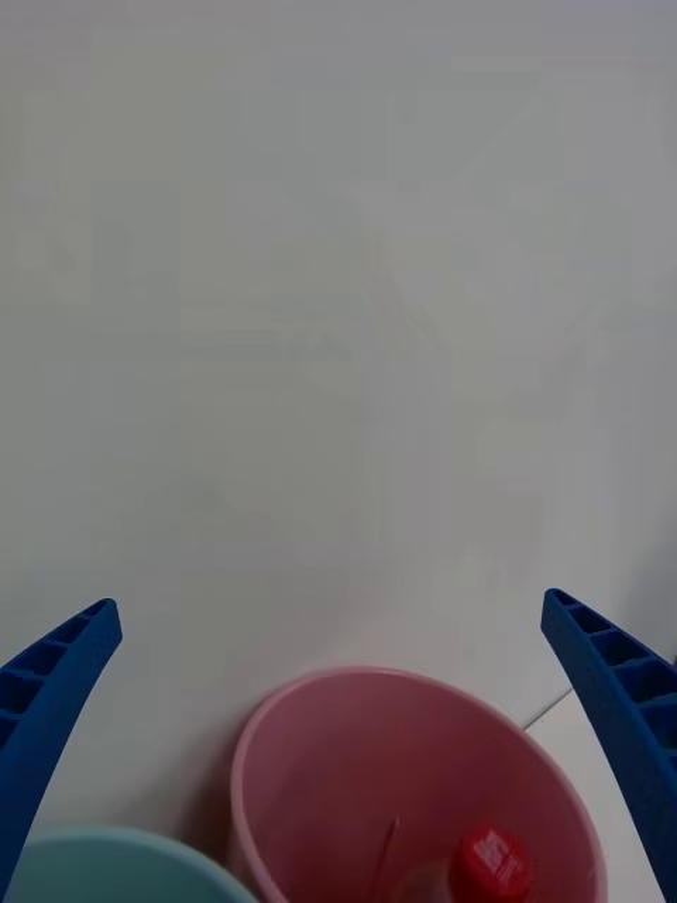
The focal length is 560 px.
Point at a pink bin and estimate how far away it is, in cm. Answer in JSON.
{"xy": [316, 792], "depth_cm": 31.7}
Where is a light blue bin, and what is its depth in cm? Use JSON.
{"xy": [88, 864], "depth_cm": 19.9}
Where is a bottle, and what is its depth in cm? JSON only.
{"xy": [485, 864], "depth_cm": 22.4}
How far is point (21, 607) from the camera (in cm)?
18.1
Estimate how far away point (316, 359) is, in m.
0.236
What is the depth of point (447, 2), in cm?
23.4
